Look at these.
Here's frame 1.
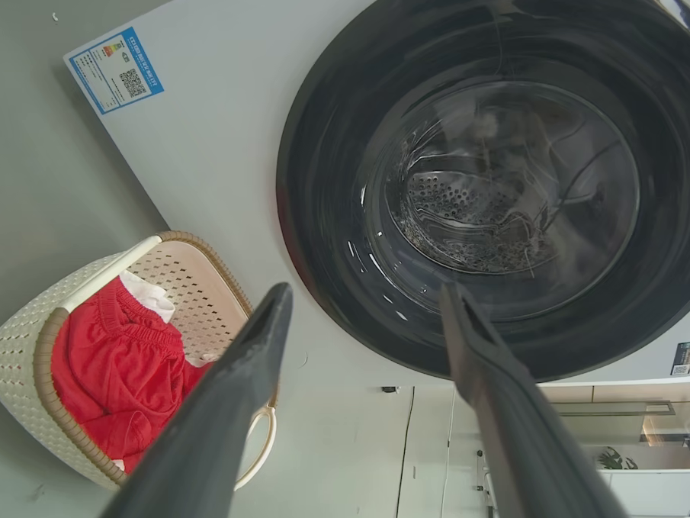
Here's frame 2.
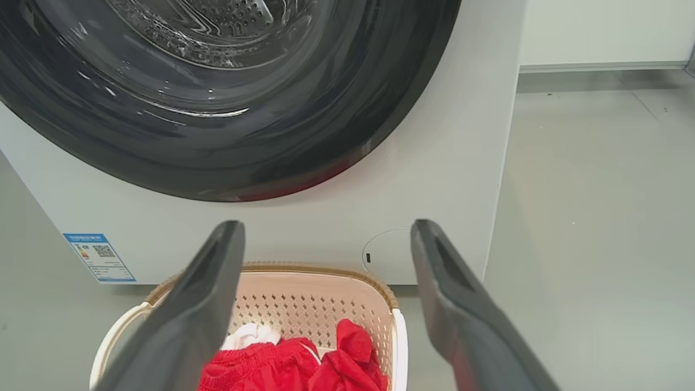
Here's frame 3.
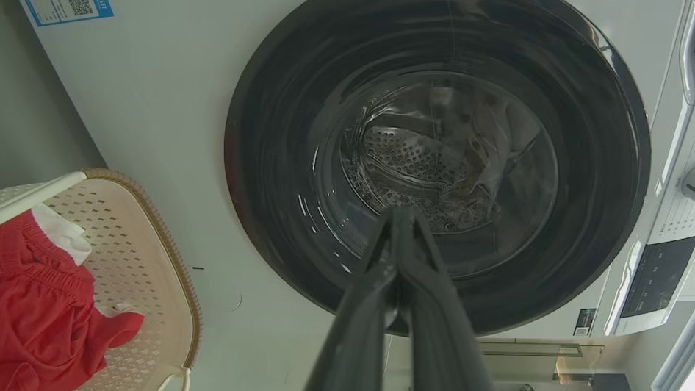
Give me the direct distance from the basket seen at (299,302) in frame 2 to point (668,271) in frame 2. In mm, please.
525 mm
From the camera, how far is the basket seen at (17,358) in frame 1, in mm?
299 mm
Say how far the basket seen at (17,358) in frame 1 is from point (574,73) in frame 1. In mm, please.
528 mm
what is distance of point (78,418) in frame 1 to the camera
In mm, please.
403 mm
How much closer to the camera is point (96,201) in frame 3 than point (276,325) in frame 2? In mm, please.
106 mm
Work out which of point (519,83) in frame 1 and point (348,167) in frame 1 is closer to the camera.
point (519,83) in frame 1
